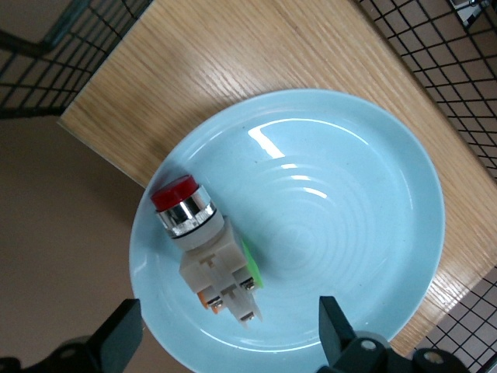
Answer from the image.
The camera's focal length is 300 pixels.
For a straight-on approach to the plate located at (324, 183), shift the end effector 5.5 cm right and 6.5 cm up.
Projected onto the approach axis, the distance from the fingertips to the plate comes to 2.3 cm.
